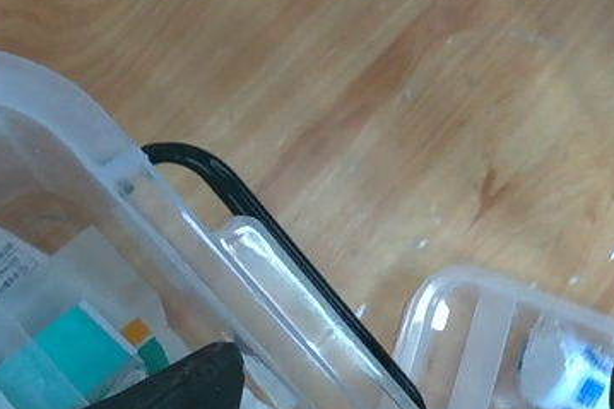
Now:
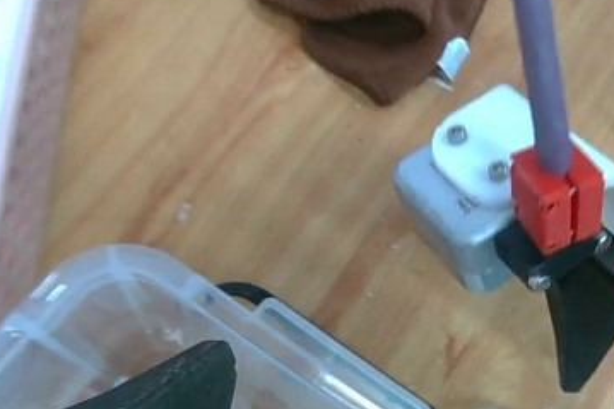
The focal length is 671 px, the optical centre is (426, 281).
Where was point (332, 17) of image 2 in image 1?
out of view
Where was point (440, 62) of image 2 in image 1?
out of view
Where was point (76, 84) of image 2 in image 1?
out of view
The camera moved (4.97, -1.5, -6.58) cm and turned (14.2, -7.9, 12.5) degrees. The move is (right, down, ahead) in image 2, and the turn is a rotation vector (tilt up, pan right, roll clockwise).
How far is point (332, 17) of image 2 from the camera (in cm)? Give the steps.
Same point in image 1: out of view, so can't triangulate
Estimated depth ≈ 34.6 cm
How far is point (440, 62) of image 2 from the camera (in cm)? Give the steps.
Same point in image 1: out of view, so can't triangulate
Estimated depth ≈ 37.6 cm
